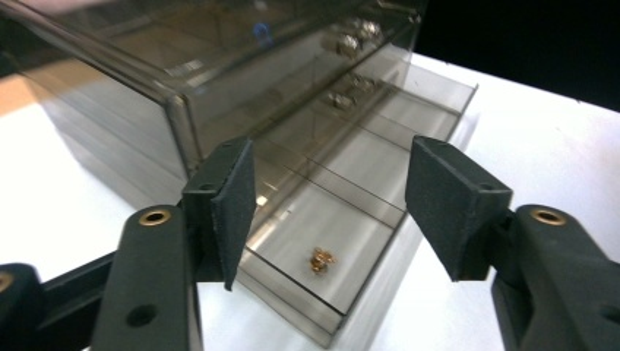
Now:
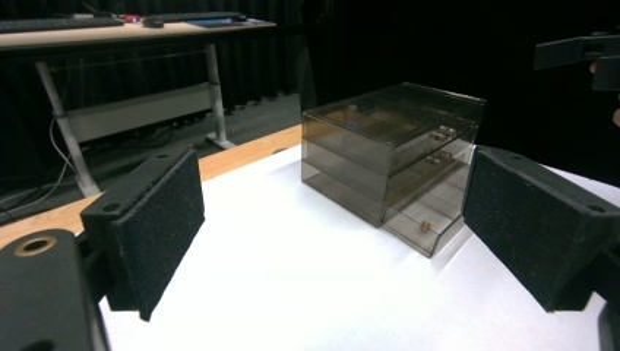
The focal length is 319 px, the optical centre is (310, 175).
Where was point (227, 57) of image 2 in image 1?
out of view
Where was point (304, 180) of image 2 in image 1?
[81, 161]
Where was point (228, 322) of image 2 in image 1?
out of view
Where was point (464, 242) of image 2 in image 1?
[400, 277]
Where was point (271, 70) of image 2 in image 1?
out of view
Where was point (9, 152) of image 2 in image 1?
out of view
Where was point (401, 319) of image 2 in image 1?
out of view
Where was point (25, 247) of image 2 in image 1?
on the gripper
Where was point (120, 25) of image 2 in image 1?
out of view
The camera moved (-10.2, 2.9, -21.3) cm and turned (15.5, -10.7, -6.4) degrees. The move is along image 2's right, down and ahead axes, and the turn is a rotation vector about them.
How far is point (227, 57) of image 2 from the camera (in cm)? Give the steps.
In image 1: out of view, so can't triangulate
Depth by eye ≈ 233.8 cm
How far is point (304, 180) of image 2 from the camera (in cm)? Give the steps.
In image 1: (81, 161)
Lens distortion: small
Without the rotation = (81, 161) rotated by (-15.5, 10.7, 6.4) degrees = (157, 225)
Parallax in x = 157 - 304 = -147 px
Pixels from centre = 157 - 310 = -153 px
Depth = (focal length · move right - pixels from centre · move ahead) / parallax = (319 · (-10.2) - (-153) · (-21.3)) / (-147) = (-3253.8 - 3258.9) / (-147) = -6512.7 / (-147) = 44.3 cm
